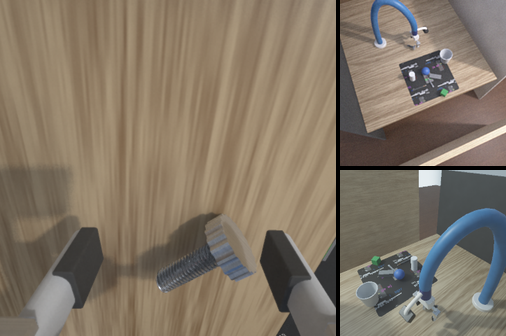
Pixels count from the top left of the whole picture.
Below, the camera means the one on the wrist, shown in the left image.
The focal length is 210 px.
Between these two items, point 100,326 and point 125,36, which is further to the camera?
point 100,326

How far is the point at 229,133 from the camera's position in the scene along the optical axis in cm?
11.9

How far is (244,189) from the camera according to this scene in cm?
13.3

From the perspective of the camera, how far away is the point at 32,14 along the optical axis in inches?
4.16

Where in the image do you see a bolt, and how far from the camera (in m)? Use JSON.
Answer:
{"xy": [202, 261], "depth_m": 0.130}

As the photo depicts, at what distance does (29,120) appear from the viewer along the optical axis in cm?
13.0

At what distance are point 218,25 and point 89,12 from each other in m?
0.061

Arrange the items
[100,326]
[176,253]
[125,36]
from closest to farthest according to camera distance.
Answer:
1. [125,36]
2. [176,253]
3. [100,326]

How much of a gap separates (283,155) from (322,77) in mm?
44

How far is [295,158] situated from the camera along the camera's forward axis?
120 mm

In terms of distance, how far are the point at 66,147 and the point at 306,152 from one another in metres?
0.144

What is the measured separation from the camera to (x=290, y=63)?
0.100m

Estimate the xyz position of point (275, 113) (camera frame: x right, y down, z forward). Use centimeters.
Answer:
(5.9, -2.9, 11.1)

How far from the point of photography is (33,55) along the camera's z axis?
11.4 cm

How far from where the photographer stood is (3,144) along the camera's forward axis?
0.456 ft

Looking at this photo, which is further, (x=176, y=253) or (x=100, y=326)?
(x=100, y=326)

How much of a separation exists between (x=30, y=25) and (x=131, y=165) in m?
0.085

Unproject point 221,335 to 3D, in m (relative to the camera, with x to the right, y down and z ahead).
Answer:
(0.054, 0.165, 0.206)
